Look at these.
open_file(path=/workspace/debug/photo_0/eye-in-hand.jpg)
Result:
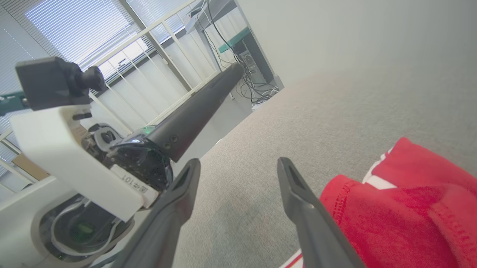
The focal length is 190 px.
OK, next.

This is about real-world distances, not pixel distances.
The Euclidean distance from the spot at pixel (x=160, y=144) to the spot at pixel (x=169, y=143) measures 0.5 centimeters.
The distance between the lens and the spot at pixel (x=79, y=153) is 9.5 centimeters.
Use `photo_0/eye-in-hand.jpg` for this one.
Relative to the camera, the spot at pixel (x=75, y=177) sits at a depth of 9.4 centimeters.
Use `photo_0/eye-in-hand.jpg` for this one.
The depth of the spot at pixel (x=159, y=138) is 11.0 centimeters.
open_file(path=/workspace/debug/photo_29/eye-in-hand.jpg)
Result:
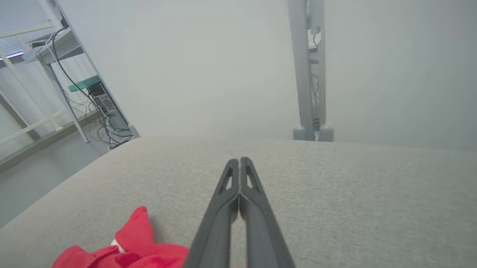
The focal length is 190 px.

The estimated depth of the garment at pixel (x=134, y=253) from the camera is 17.5 centimeters.
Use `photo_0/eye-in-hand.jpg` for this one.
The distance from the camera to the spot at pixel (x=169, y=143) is 11.1 centimeters.
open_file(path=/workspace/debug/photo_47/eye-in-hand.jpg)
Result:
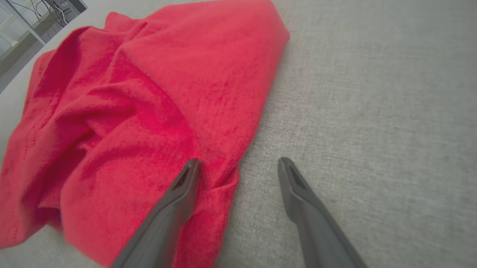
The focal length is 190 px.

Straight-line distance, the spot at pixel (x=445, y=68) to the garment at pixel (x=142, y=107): 16.4 centimeters.
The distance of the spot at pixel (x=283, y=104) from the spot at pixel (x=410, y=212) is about 7.8 centimeters.
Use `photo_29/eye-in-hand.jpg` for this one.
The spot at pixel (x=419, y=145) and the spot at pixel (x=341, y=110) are 21.0 centimeters apart.
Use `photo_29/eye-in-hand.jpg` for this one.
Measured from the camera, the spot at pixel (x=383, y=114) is 49.4 centimeters away.
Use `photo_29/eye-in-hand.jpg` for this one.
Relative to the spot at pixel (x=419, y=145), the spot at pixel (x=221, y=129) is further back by 33.0 centimeters.
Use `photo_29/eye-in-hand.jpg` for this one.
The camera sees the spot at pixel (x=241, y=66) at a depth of 61.9 centimeters.
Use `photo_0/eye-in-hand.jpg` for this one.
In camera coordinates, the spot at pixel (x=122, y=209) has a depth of 10.2 centimeters.
